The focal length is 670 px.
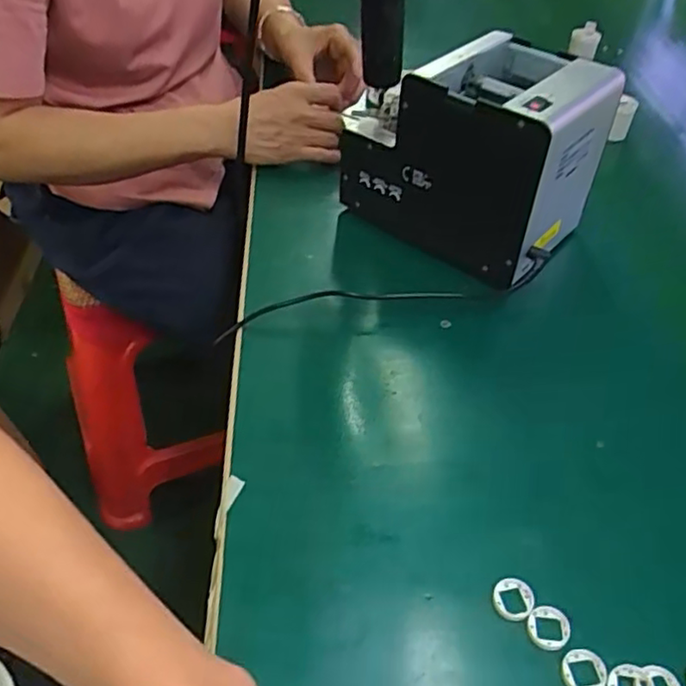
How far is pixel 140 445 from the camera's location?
1035 millimetres

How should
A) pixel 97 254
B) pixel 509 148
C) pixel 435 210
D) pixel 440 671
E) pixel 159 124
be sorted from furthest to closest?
pixel 97 254 → pixel 159 124 → pixel 435 210 → pixel 509 148 → pixel 440 671

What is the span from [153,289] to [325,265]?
298 mm

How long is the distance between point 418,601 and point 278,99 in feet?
1.571

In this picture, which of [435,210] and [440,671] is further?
[435,210]

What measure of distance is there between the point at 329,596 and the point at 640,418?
342 mm

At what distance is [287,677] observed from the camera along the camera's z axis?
345mm

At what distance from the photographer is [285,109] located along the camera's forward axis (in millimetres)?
648

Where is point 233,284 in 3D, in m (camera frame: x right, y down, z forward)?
(-0.123, -0.066, 0.760)

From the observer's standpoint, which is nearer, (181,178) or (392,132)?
(392,132)

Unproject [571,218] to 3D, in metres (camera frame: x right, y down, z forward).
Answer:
(0.198, -0.108, 0.584)

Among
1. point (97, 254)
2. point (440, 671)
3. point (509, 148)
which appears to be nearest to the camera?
point (440, 671)

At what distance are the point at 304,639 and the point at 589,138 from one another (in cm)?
41.5

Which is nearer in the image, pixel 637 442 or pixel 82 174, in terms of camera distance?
pixel 637 442

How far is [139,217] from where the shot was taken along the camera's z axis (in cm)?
76.7

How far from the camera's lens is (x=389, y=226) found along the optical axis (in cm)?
59.8

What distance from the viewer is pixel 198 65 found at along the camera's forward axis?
792 mm

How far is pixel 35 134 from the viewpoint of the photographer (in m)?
0.643

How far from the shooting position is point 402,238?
0.593 metres

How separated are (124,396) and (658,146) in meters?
0.785

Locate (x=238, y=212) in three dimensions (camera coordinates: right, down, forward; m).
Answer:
(-0.116, -0.145, 0.745)

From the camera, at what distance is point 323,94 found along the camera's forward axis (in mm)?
667

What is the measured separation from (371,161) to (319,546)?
33.3cm
